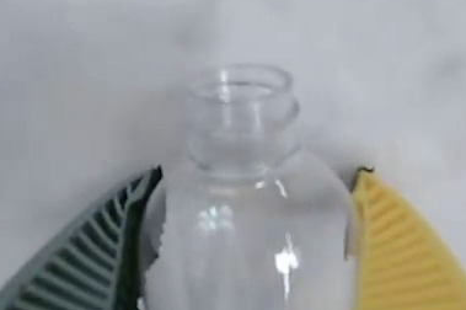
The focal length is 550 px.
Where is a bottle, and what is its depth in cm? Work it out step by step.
Location: (258, 235)
Edges: (164, 230), (354, 230)
Size in the image = 354 - 164 = 190 px
Real size ≈ 3.7 cm
Depth = focal length · real size / size in the image = 550 · 3.7 / 190 = 10.7 cm
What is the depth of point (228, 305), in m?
0.10
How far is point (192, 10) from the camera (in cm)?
11.1
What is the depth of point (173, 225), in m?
0.11
